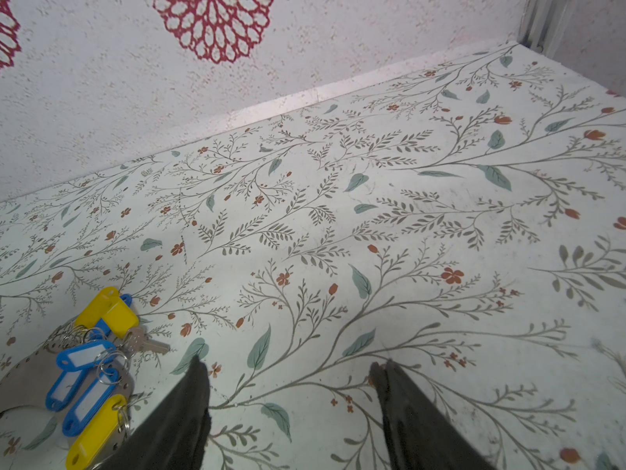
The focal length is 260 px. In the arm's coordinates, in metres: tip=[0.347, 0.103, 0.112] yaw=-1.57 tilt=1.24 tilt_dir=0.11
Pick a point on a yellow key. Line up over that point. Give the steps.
Yellow key: at (100, 306)
Spot straight below the gripper: (342, 426)
Gap right in the image ≈ -0.236 m
Gap up in the image ≈ 0.105 m
Image right, in the arm's axes = (cos(yaw), sin(yaw)) = (cos(-1.57), sin(-1.57)) = (0.001, -1.000)
Image up, in the arm's axes = (-sin(yaw), cos(yaw)) = (1.000, 0.001)
Move = gap right × image right + gap up × image up = -0.236 × (0.001, -1.000) + 0.105 × (1.000, 0.001) = (0.105, 0.236) m
Goal = tip + move = (0.347, 0.103) + (0.105, 0.236) = (0.452, 0.339) m
Distance to move = √(0.105² + 0.236²) = 0.258 m
Lined up before the move (within 0.02 m)? 0.258 ≥ 0.02, so no
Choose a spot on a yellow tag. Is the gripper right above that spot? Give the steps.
Yellow tag: at (121, 319)
Spot straight below the gripper: (342, 426)
Gap right in the image ≈ -0.202 m
Gap up in the image ≈ 0.088 m
Image right, in the arm's axes = (cos(yaw), sin(yaw)) = (cos(-1.57), sin(-1.57)) = (0.001, -1.000)
Image up, in the arm's axes = (-sin(yaw), cos(yaw)) = (1.000, 0.001)
Move = gap right × image right + gap up × image up = -0.202 × (0.001, -1.000) + 0.088 × (1.000, 0.001) = (0.088, 0.202) m
Goal = tip + move = (0.347, 0.103) + (0.088, 0.202) = (0.435, 0.305) m
Distance to move = √(0.088² + 0.202²) = 0.220 m
Lined up (within 0.02 m)? 0.220 ≥ 0.02, so no
